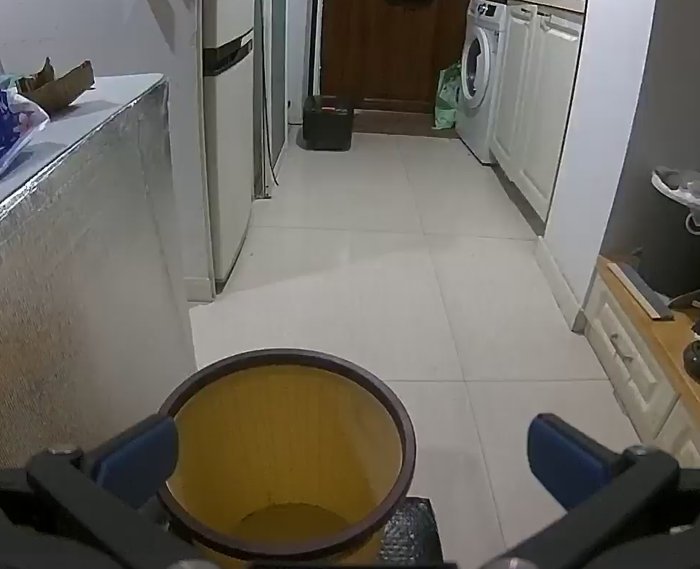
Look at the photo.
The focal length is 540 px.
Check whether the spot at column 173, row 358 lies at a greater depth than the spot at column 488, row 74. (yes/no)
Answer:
No
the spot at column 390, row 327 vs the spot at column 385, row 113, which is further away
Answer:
The spot at column 385, row 113
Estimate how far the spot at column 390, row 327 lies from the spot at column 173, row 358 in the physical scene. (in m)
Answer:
0.86 m
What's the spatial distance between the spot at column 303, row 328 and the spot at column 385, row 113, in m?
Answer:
2.17 m
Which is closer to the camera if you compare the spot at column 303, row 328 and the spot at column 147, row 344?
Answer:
The spot at column 147, row 344
